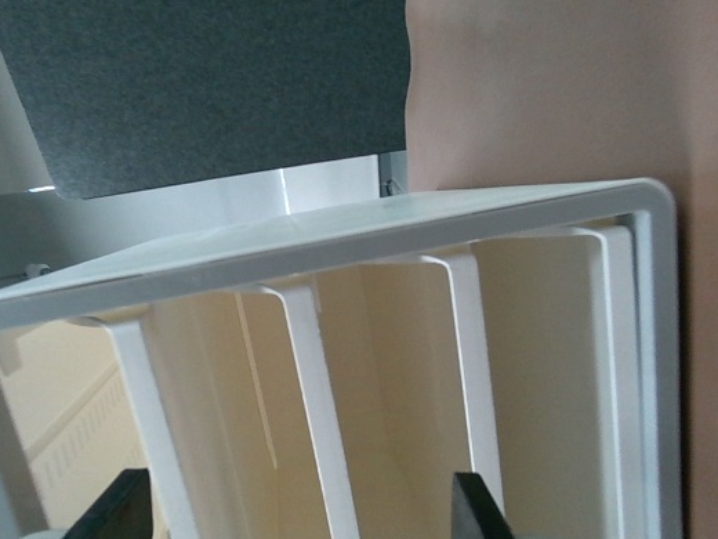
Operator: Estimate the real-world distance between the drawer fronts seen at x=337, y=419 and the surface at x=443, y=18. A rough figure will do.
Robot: About 368 mm.
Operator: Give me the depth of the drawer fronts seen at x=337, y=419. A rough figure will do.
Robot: About 217 mm.
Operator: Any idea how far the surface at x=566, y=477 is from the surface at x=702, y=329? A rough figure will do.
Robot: About 133 mm.
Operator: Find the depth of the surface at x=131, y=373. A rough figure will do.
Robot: About 200 mm.
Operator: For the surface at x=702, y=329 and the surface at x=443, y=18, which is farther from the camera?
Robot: The surface at x=443, y=18.
